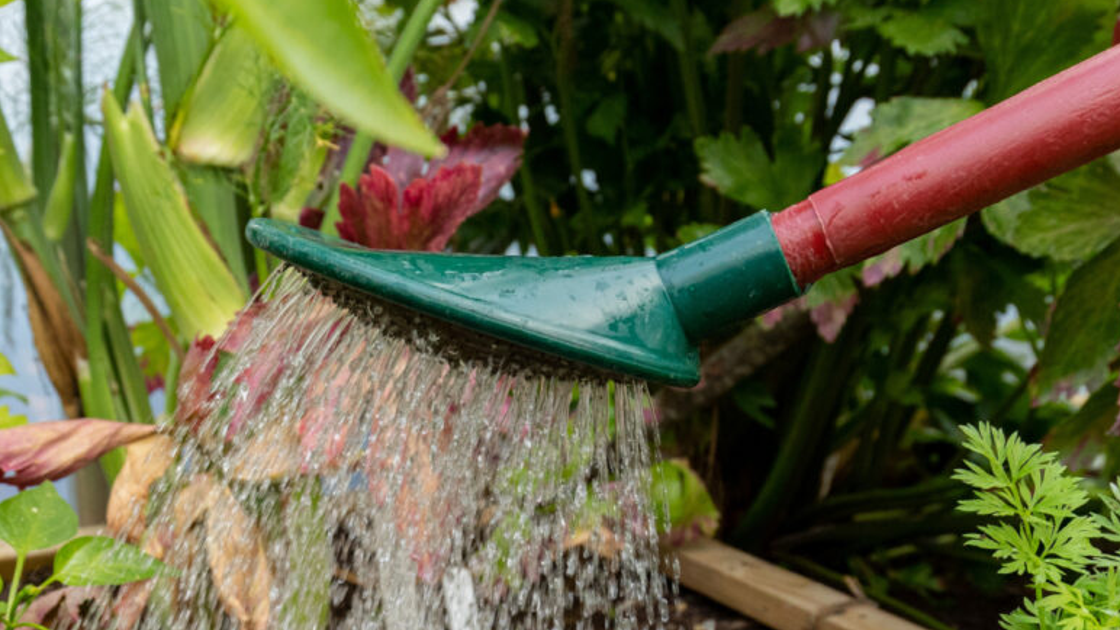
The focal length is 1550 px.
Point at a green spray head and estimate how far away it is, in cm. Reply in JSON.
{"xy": [567, 296], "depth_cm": 50.6}
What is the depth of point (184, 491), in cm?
80.5
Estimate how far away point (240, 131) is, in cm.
89.4
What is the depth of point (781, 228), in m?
0.50
